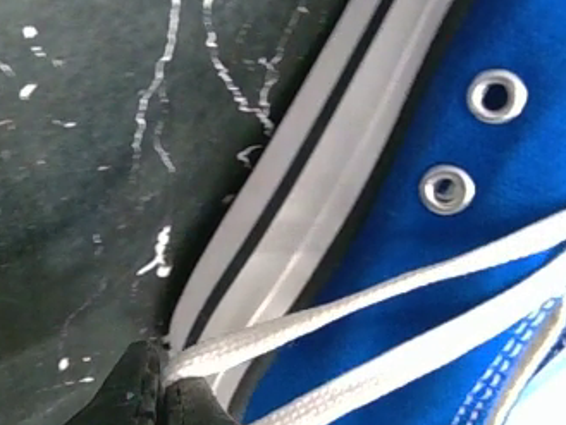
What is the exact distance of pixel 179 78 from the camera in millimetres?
127

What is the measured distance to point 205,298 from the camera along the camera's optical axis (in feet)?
0.54

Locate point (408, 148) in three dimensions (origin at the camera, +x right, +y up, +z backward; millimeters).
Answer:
(22, 11, -138)

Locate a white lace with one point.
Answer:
(350, 310)

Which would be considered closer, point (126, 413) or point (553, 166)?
point (126, 413)

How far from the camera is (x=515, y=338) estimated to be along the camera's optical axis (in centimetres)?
14.5

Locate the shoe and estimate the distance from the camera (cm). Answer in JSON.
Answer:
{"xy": [556, 66], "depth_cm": 12.5}

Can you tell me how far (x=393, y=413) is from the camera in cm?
15.2

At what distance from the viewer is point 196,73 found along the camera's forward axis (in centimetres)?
12.9

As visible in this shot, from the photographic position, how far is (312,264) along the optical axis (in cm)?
15.0

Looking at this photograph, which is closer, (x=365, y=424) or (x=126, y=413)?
(x=126, y=413)

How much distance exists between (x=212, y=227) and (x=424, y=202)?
51mm

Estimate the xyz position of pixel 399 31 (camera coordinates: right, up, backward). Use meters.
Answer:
(0.020, 0.032, -0.138)

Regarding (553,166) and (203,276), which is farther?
(203,276)

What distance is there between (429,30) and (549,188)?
0.03 metres

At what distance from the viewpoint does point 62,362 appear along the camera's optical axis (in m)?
0.15

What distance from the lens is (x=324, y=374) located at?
0.510 feet

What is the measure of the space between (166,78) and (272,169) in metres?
0.04

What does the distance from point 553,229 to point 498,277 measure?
1.3 centimetres
